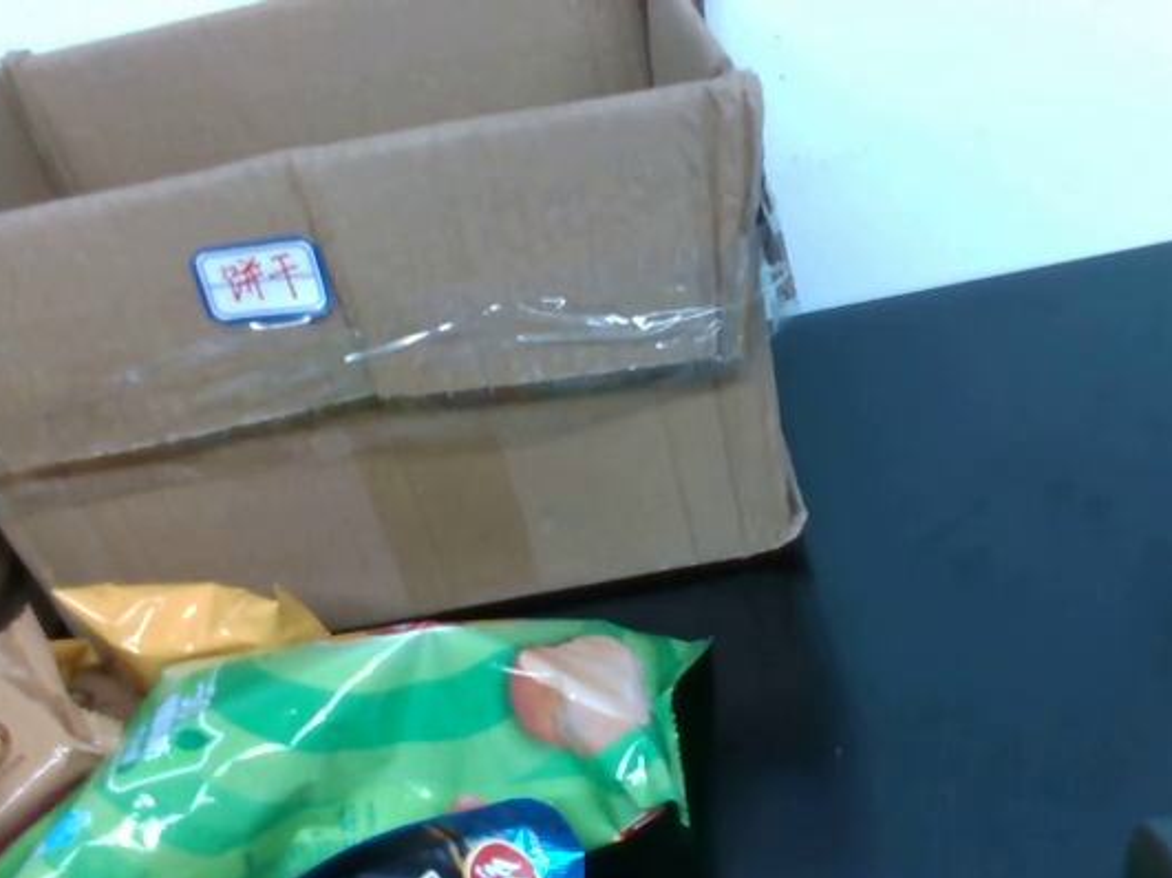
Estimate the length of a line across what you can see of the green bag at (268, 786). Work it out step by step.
True size ≈ 16.4 cm
Edges: (39, 825), (672, 718)
Size in pixels = √((672 - 39)² + (825 - 718)²) = 642 px
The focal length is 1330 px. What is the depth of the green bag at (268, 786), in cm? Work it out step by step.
Distance from the camera = focal length × true size / size in pixels = 1330 × 16.4 / 642 = 34.0 cm
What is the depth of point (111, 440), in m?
0.443
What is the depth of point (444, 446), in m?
0.455
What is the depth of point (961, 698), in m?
0.413
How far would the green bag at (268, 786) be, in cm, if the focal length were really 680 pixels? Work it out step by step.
Distance from the camera = focal length × true size / size in pixels = 680 × 16.4 / 642 = 17.4 cm
